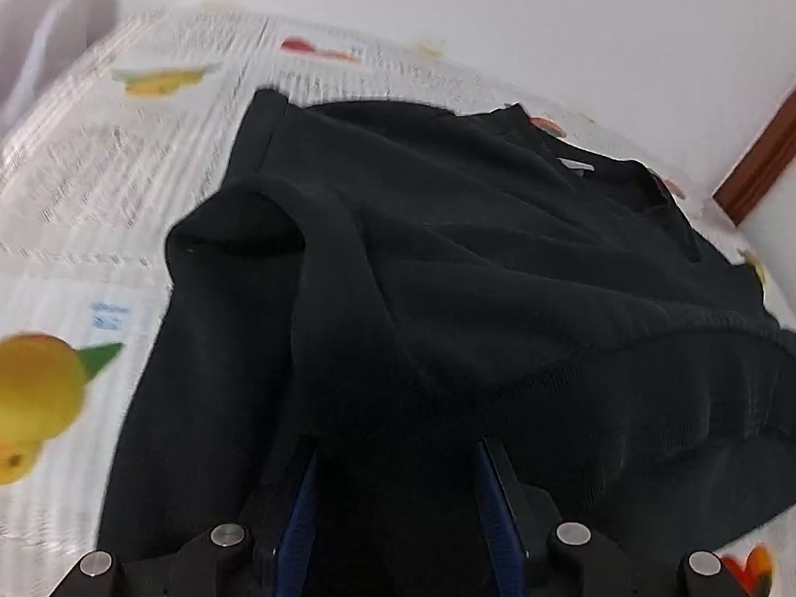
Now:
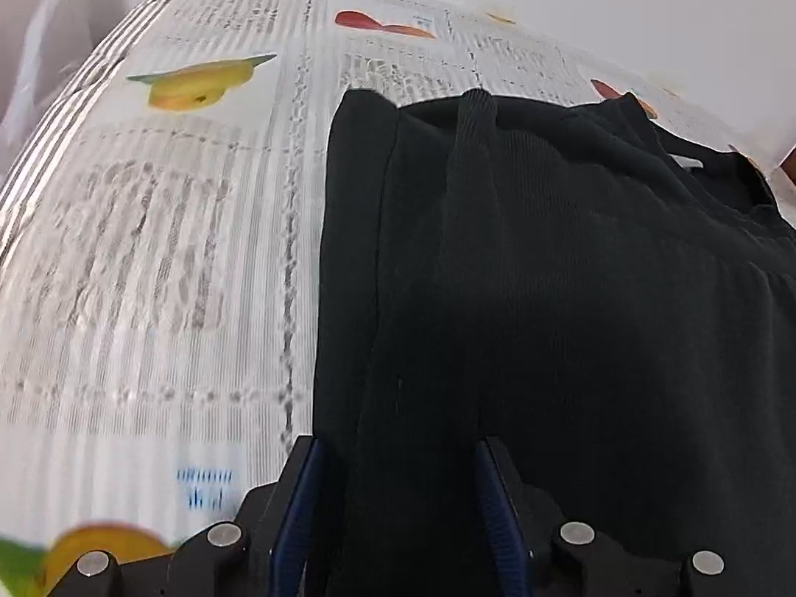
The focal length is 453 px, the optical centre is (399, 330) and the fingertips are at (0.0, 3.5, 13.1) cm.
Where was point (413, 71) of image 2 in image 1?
[332, 84]
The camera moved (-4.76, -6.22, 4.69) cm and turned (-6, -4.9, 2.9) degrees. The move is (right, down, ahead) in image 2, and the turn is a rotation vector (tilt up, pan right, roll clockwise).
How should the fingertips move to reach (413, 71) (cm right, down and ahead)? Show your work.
Same point in image 1: (332, 84)
Lens distortion: too large to triangulate
Depth ≈ 26.7 cm
Right of the camera ≈ 0.9 cm
Down from the camera ≈ -17.4 cm
Offset = (right, down, depth) - fingertips = (0.9, -17.4, 26.7) - (0.0, 3.5, 13.1) = (0.9, -20.9, 13.6) cm
If I closed now, would that point be between the fingertips? no
